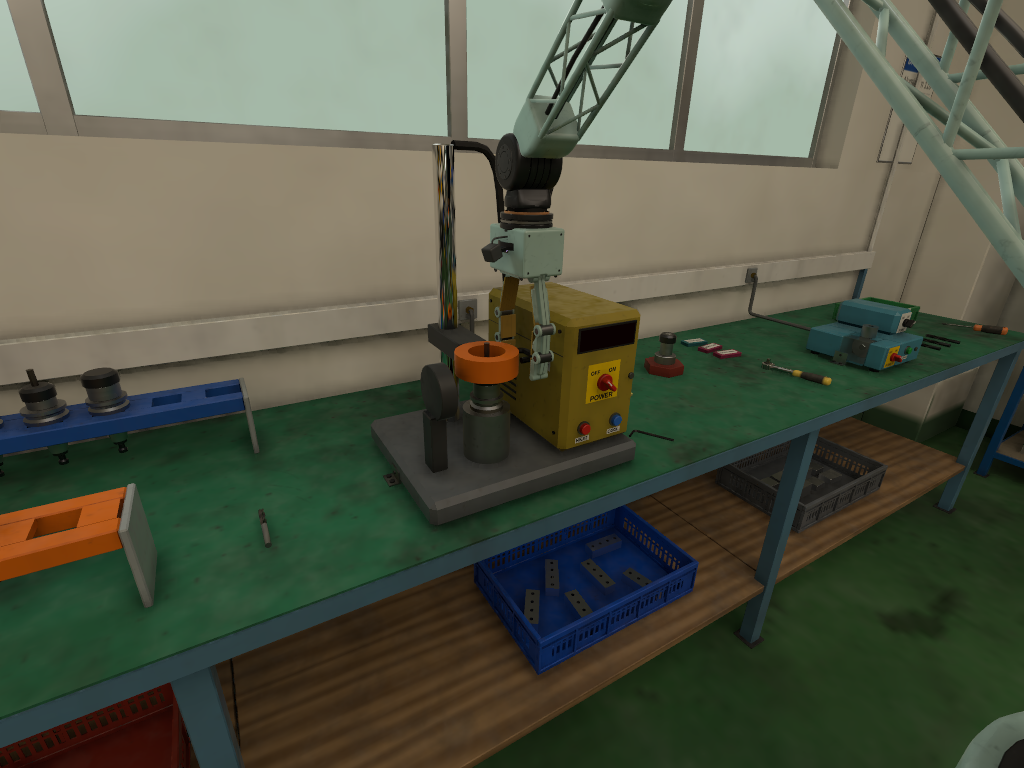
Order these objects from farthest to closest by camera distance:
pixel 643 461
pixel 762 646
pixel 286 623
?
pixel 762 646, pixel 643 461, pixel 286 623

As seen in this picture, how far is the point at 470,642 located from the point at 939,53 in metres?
3.042

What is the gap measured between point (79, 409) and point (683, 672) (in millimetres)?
1691

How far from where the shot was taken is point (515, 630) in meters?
1.341

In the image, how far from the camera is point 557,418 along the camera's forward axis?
3.158ft

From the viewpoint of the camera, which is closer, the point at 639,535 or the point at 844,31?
the point at 844,31

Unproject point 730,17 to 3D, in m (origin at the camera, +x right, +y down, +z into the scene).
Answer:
(0.748, -1.255, 1.722)

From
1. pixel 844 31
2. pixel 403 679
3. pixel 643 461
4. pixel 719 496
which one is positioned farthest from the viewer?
pixel 719 496

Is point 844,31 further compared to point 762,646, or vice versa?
point 762,646

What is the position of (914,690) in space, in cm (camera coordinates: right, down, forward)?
(120.7, 91.9, 150.9)

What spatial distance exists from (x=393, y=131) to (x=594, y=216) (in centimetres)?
63.6

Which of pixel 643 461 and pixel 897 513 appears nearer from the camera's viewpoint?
pixel 643 461

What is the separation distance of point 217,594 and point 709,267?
182.8cm

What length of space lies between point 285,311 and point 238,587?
680 millimetres

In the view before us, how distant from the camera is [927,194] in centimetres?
257.7

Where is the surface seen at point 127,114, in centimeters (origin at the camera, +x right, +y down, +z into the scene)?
(-79.1, -55.5, 103.5)

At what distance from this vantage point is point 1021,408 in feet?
9.435

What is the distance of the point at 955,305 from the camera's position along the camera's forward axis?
2613mm

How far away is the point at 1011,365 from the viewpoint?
2049mm

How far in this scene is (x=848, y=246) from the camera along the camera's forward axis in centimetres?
236.6

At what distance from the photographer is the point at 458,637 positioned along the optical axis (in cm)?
135.9

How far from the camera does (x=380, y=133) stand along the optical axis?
4.159 feet

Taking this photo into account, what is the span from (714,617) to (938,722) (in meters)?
0.684
